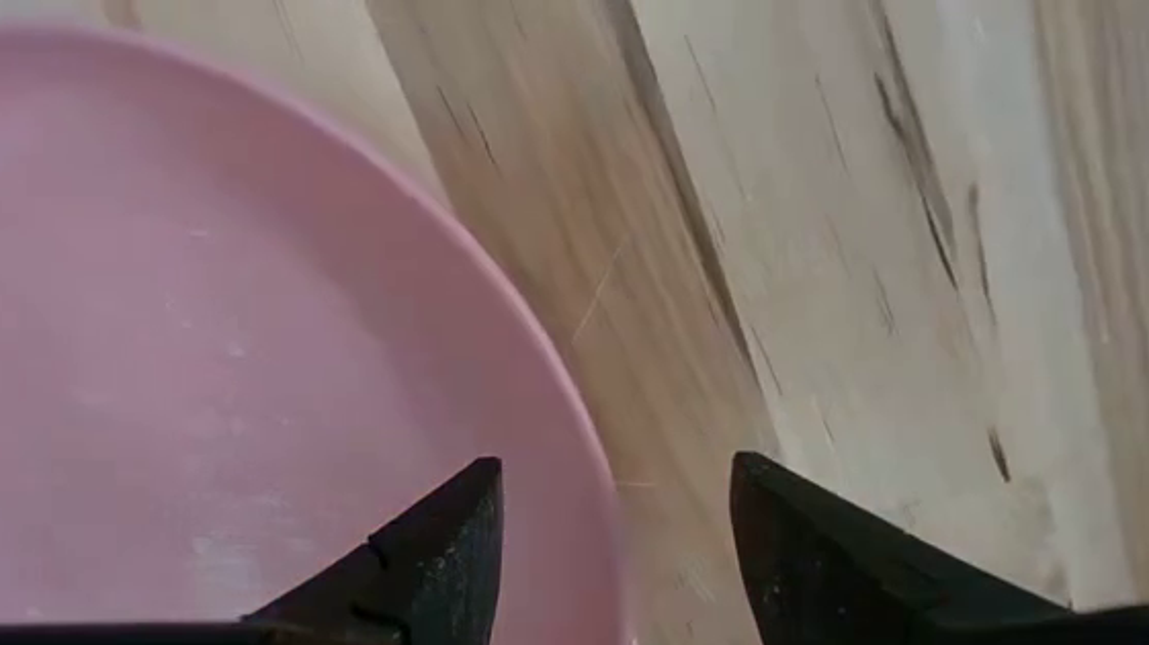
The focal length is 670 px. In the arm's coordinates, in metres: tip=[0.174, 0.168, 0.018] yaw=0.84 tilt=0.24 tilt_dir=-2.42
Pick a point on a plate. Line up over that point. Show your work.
Plate: pixel (195, 351)
Where the gripper would land: (645, 411)
Error right in the image ≈ -0.094 m
Error up in the image ≈ 0.012 m
Image right, in the arm's axes = (cos(yaw), sin(yaw)) = (cos(0.84), sin(0.84)) = (0.667, 0.745)
Image up, in the arm's axes = (-sin(yaw), cos(yaw)) = (-0.745, 0.667)
Move = error right * image right + error up * image up = -0.094 * (0.667, 0.745) + 0.012 * (-0.745, 0.667) = (-0.072, -0.062) m
Goal = tip + move = (0.174, 0.168) + (-0.072, -0.062) = (0.102, 0.106) m
Length of the move = sqrt((-0.072)^2 + (-0.062)^2) = 0.095 m
Lined up before the move (within 0.02 m)? 0.095 >= 0.02, so no
